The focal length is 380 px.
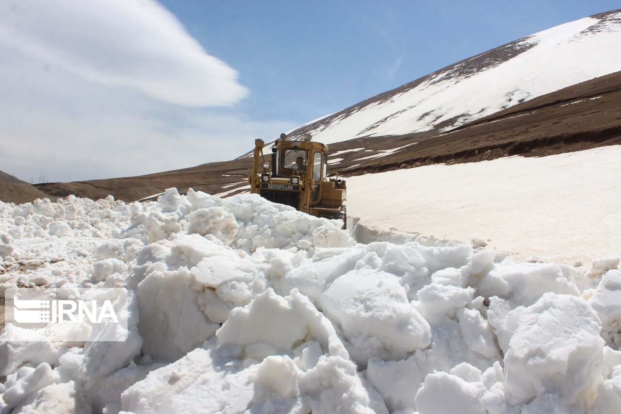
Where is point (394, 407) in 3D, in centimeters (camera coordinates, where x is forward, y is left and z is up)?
(237, -53, -126)

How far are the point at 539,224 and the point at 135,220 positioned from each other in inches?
272

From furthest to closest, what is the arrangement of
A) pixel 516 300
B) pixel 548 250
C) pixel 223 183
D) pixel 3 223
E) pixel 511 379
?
1. pixel 223 183
2. pixel 3 223
3. pixel 548 250
4. pixel 516 300
5. pixel 511 379

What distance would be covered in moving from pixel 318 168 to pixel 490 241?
175 inches

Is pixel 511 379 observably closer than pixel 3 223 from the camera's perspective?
Yes

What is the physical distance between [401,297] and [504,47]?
297ft

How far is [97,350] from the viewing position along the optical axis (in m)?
2.87

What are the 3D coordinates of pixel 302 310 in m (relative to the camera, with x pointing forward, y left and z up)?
(2.86, 0.06, -0.78)

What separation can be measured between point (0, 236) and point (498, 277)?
27.1 feet

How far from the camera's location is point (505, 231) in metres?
6.28

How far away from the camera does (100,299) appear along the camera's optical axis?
13.7 ft

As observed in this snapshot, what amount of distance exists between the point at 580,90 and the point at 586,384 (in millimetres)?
37563

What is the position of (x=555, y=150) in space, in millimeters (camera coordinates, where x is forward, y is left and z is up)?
(14906, -9674, 2220)

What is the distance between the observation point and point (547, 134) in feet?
55.8

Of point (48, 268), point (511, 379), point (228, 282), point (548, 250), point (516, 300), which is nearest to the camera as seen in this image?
point (511, 379)

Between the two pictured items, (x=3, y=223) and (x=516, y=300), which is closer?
(x=516, y=300)

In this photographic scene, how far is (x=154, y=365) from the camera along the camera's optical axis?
2945mm

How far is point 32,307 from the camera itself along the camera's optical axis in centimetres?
437

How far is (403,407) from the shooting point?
2.36m

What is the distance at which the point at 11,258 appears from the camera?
6.58 m

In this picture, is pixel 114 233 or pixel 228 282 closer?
pixel 228 282

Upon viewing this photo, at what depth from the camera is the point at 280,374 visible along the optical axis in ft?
7.72

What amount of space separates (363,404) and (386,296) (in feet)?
2.54
